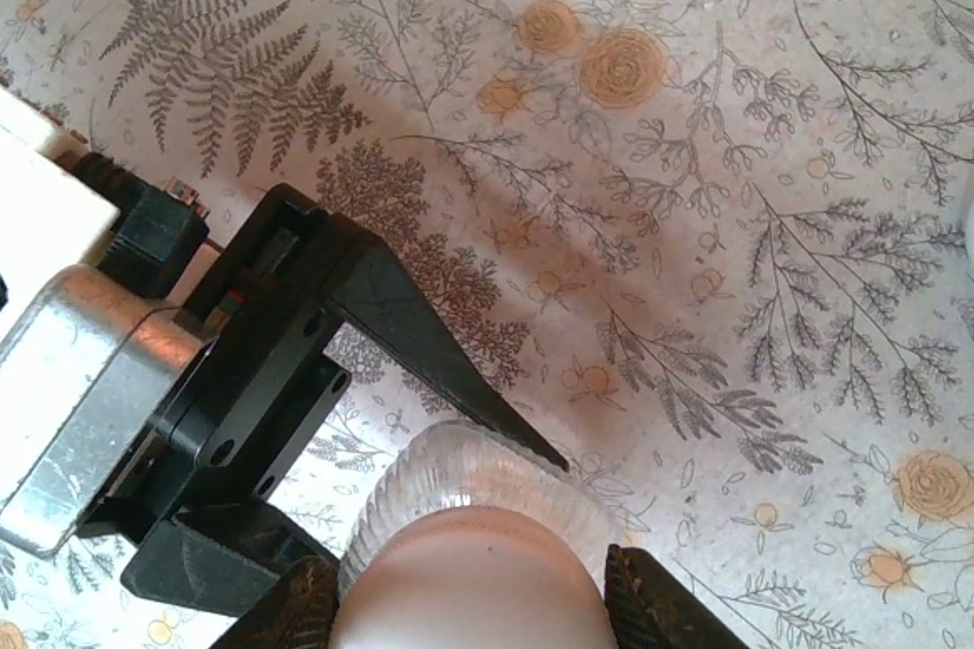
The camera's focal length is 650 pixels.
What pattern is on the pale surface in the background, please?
Ferns, sprigs and orange flowers

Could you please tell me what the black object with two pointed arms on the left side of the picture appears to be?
It appears to be a black mechanical gripper attached to a silver and white body.

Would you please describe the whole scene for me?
A black gripper with a silver and white body reaches in from the left over a pale surface printed with plants. At the bottom centre, a smooth, pale rounded object sits in front of a clear ribbed one, with dark textured pieces on either side.

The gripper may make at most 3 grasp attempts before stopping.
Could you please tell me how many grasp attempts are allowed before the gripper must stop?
3 attempts

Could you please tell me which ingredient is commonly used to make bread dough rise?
Yeast

